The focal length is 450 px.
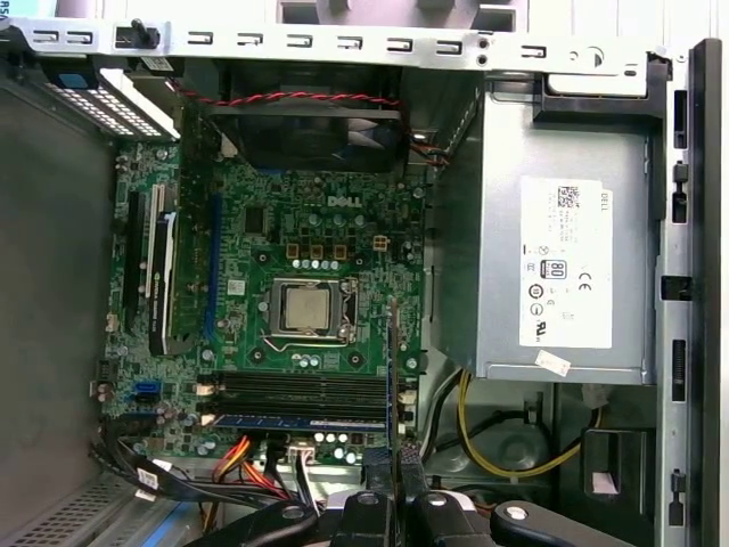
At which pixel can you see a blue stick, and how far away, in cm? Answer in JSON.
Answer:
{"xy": [303, 418], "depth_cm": 33.2}

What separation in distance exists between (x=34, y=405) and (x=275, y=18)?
32.4cm

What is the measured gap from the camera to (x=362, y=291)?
1.141 ft

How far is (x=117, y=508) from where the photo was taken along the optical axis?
0.298m

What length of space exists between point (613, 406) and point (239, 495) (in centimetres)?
23.2

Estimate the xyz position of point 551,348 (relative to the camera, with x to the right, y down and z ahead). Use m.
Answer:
(0.087, 0.032, 0.206)

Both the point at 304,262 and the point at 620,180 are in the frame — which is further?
the point at 304,262

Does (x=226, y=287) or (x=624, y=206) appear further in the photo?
(x=226, y=287)

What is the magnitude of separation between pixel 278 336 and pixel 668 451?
25.0 cm

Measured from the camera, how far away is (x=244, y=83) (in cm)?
21.5

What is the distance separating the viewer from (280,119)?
219mm

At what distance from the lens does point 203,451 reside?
0.338m

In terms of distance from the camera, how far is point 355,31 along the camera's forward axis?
19.7 cm

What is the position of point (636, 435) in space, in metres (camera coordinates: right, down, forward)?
(0.125, 0.072, 0.204)

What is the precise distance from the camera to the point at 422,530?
0.100m

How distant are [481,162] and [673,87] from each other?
90 mm

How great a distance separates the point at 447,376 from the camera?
351 millimetres

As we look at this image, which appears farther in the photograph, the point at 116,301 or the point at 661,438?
the point at 116,301
